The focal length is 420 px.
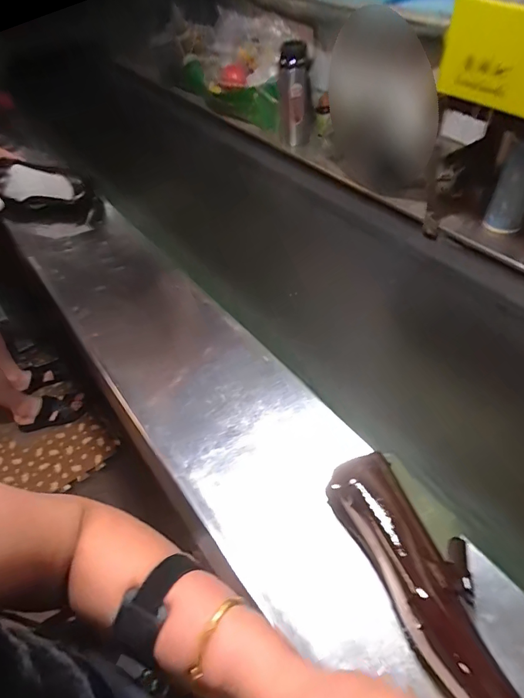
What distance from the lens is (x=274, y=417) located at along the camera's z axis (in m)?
0.599

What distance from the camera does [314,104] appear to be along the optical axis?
1.141 metres

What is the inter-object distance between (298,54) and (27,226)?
2.543 feet

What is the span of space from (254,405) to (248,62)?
3.724 ft

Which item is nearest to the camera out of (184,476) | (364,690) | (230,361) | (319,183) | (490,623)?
(364,690)

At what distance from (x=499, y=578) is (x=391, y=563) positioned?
0.124 metres

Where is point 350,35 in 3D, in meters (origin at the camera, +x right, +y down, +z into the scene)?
(0.183, -0.647, 0.869)

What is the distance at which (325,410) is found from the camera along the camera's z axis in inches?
23.18

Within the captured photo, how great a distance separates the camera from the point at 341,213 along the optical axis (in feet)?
4.003

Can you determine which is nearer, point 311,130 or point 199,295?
point 199,295

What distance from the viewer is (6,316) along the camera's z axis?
63.76 inches

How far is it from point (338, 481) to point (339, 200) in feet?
3.017

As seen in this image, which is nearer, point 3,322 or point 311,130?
point 311,130

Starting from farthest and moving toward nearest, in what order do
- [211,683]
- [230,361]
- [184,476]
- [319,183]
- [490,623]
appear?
[319,183], [230,361], [184,476], [490,623], [211,683]

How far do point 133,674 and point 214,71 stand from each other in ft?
5.255

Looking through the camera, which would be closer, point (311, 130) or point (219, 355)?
point (219, 355)

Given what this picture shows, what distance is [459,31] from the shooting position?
577 millimetres

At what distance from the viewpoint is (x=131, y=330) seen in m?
0.755

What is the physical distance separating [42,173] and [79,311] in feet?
1.156

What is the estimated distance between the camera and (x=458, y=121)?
0.798 m

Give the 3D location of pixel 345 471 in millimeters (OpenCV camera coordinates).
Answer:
(94, 137, 473)

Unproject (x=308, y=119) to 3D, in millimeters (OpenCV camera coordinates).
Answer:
(131, -643, 1179)

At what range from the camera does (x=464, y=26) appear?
0.567 metres
